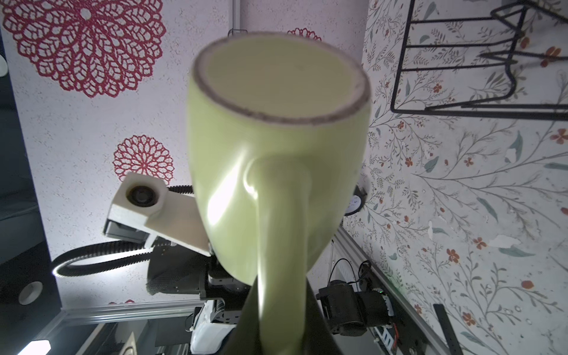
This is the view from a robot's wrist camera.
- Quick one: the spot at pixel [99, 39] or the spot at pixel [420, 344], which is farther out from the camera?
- The farther one is the spot at pixel [99, 39].
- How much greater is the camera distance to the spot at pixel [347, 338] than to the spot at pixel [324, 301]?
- Around 0.101 meters deeper.
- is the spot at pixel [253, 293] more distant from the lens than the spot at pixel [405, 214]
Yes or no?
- no
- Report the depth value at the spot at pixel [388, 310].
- Maybe 0.411 meters.
